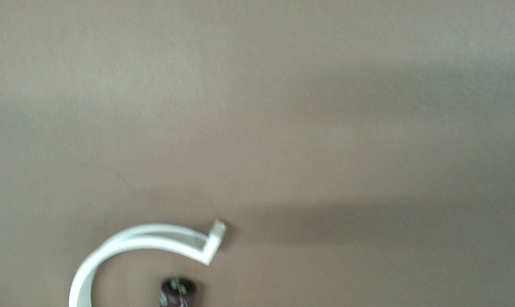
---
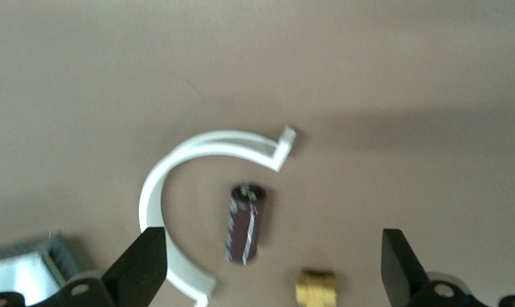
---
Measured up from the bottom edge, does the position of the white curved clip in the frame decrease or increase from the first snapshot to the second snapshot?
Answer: increase
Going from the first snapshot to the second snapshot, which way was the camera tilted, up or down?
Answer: down
